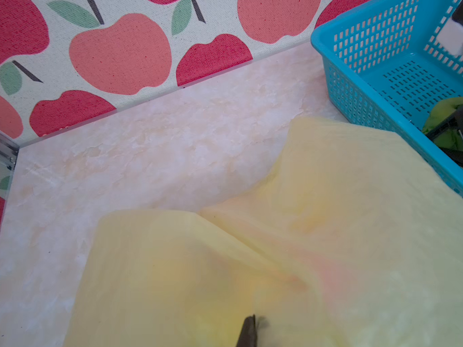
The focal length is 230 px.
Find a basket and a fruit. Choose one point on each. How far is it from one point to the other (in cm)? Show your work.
Basket: at (392, 72), depth ≈ 42.6 cm
Fruit: at (119, 56), depth ≈ 45.4 cm
Offset in the image plane ≈ 53.1 cm
Depth offset = 45.4 - 42.6 = 2.8 cm
Straight-line distance = sqrt(offset in the image plane^2 + depth offset^2) = sqrt(53.1^2 + 2.8^2) = 53.2 cm
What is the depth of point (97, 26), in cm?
40.8
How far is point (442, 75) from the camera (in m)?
0.404
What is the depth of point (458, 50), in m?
0.212
